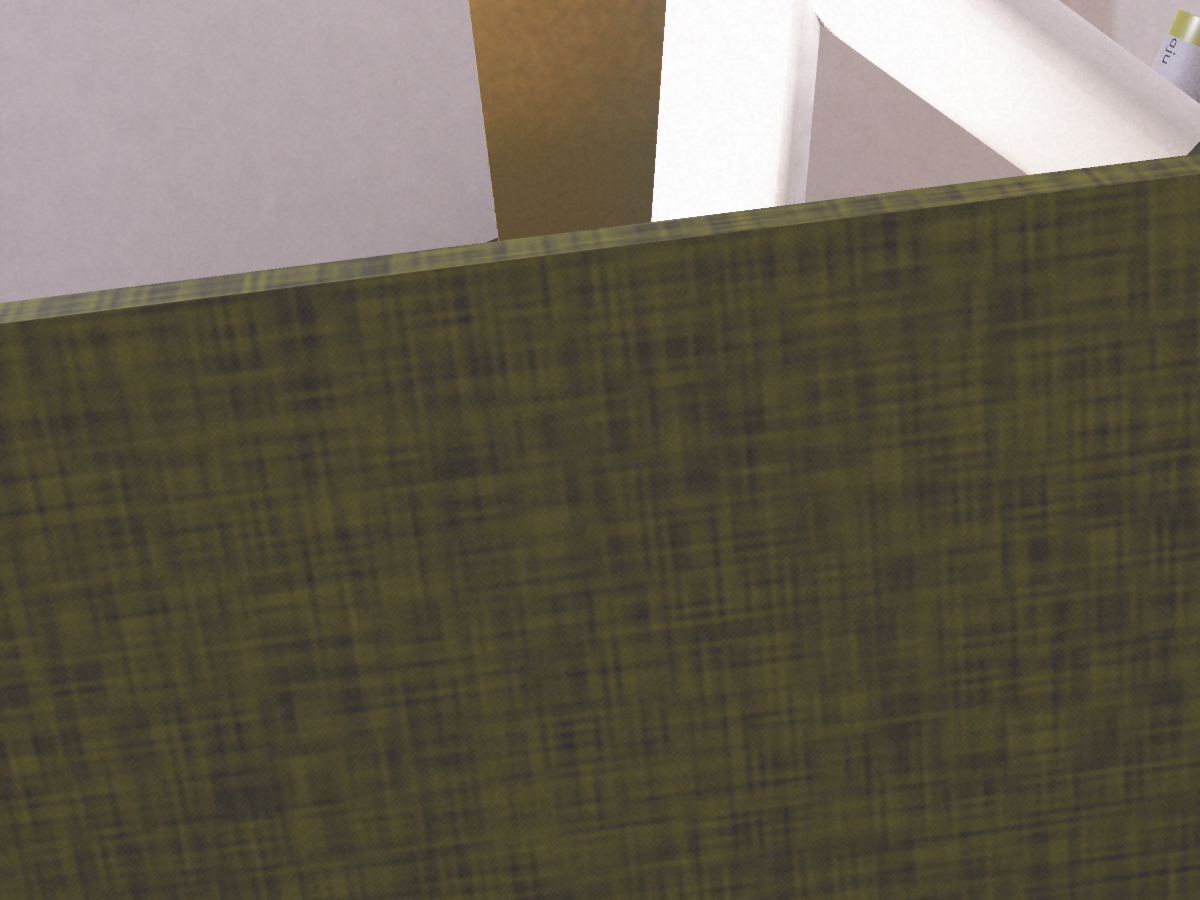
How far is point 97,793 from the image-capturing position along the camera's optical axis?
76.1 centimetres

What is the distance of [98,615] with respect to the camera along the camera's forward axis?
2.411ft

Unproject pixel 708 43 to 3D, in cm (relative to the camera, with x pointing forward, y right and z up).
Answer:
(107.6, 5.2, 19.4)

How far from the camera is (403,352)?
2.322ft

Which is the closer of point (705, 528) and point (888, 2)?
point (705, 528)

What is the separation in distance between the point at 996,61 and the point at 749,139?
122mm

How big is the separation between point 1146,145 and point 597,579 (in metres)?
0.463

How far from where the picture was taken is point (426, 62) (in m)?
4.439

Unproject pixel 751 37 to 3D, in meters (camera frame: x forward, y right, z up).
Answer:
(1.070, 0.072, 0.196)

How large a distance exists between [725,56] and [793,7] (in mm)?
40

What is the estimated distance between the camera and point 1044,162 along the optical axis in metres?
1.093

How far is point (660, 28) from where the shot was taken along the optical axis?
2594mm

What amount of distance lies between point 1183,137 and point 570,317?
1.589ft

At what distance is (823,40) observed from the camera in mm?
4204

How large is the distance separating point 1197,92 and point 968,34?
288mm

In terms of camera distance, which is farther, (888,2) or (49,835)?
(888,2)

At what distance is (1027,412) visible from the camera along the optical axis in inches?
28.93

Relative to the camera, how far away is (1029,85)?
1.071 m

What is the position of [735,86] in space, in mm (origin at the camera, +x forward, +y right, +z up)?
(1078, 65, 174)

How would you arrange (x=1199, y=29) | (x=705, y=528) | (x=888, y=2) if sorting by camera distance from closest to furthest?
(x=705, y=528) → (x=888, y=2) → (x=1199, y=29)

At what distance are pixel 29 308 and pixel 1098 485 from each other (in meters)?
0.351

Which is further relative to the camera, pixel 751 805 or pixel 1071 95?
pixel 1071 95

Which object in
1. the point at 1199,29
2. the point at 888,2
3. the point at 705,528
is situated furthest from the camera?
the point at 1199,29
